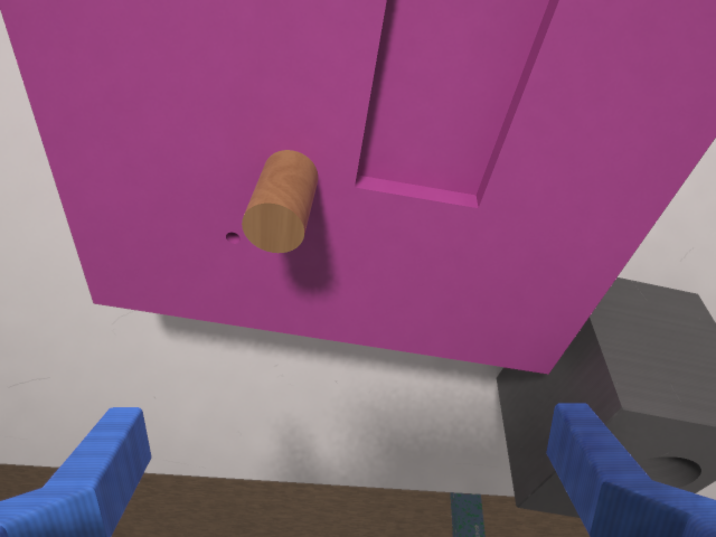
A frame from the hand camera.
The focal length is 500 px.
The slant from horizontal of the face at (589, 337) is 90 degrees.
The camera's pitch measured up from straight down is 43 degrees.
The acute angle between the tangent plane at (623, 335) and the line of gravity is 0 degrees.
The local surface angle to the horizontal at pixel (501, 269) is 0 degrees.
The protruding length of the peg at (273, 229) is 2 cm.
